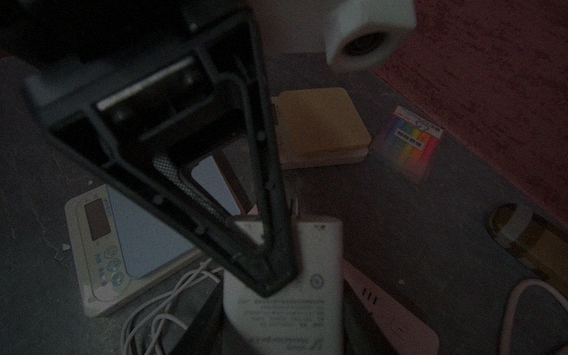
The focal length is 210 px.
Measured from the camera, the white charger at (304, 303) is 7.7 centimetres away.
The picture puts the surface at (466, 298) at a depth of 26.6 centimetres.
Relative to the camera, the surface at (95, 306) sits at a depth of 19.5 centimetres.
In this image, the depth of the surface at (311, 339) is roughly 7.7 centimetres.
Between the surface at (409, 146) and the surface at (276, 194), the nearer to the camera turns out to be the surface at (276, 194).
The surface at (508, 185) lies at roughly 36.5 centimetres from the camera.
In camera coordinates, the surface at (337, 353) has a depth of 7.8 centimetres.
